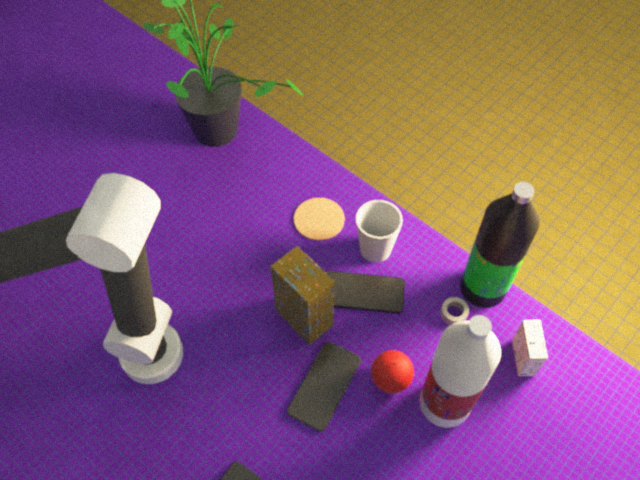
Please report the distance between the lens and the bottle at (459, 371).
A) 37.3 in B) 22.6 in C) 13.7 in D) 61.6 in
A

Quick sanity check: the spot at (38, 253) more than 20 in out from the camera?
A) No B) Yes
B

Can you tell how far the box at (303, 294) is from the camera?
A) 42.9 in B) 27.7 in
A

